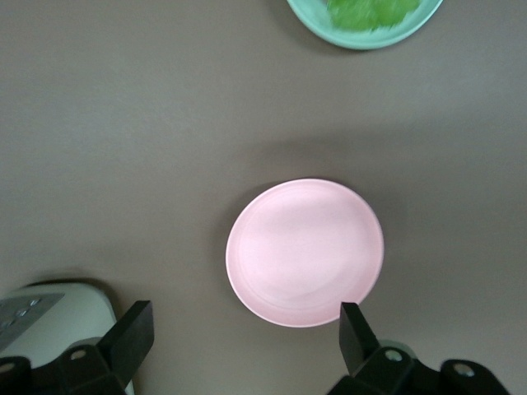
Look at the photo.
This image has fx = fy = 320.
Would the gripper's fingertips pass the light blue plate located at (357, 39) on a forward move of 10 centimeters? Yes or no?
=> No.
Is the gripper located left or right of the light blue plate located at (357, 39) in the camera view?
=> Left.
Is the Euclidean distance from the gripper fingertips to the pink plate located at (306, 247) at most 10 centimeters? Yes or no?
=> No.
